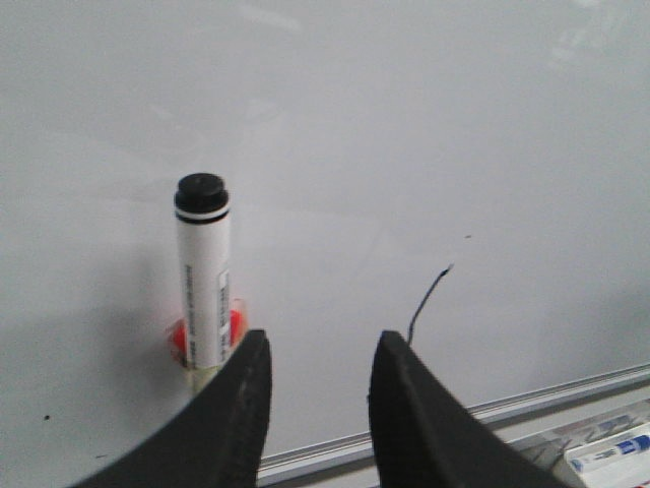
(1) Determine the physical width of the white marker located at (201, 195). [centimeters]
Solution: 1.4 cm.
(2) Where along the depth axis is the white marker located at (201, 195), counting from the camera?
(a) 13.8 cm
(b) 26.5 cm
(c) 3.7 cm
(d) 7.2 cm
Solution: a
